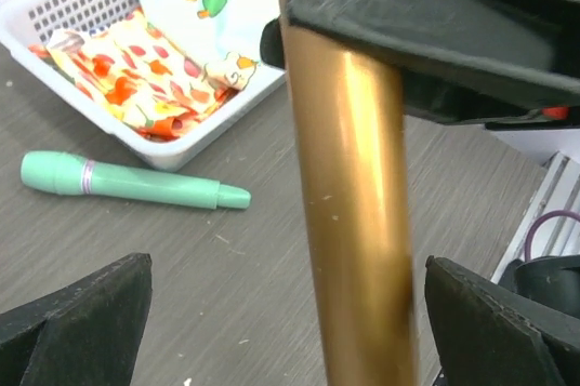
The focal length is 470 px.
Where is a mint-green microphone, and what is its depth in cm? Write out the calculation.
Pixel: (57, 173)
Edges: (21, 167), (250, 200)
Apparent size = sqrt((250 - 21)^2 + (200 - 167)^2) = 231 px
True size ≈ 23.3 cm
Distance from the camera = focal length * true size / apparent size = 470 * 23.3 / 231 = 47.4 cm
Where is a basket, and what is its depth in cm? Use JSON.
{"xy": [87, 0], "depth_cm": 54.5}
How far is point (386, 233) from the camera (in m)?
0.129
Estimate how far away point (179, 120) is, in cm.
48.4
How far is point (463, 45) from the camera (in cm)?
11.6
